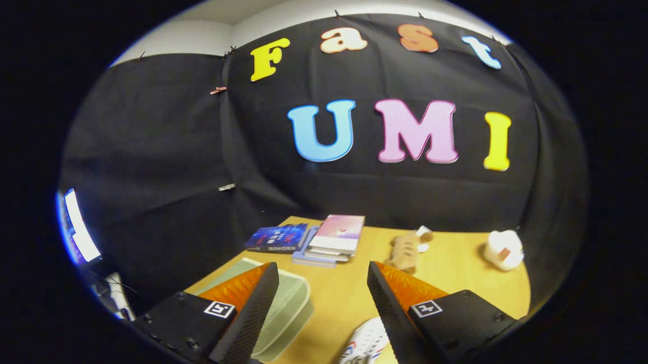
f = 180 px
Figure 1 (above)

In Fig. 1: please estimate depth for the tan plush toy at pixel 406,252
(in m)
About 0.530 m.
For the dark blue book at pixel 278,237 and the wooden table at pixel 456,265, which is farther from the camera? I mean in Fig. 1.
The farther one is the dark blue book.
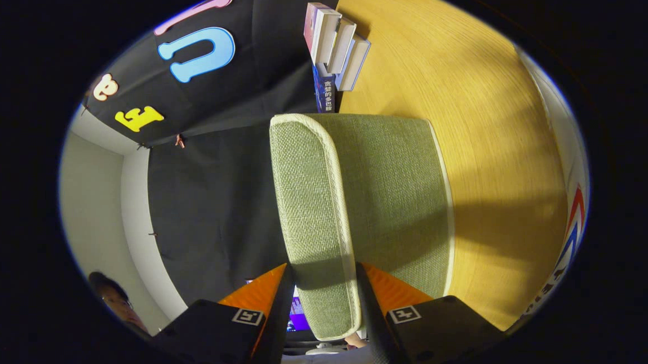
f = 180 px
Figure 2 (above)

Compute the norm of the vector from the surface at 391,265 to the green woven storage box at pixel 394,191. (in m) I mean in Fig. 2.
Straight line: 0.086 m.
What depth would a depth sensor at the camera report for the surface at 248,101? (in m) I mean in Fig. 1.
0.995 m, roughly.
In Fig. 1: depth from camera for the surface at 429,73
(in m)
Roughly 0.581 m from the viewpoint.
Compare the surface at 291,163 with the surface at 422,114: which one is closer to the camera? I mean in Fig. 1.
The closer one is the surface at 422,114.
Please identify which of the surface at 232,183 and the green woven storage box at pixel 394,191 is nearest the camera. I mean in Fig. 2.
The green woven storage box at pixel 394,191 is in front.
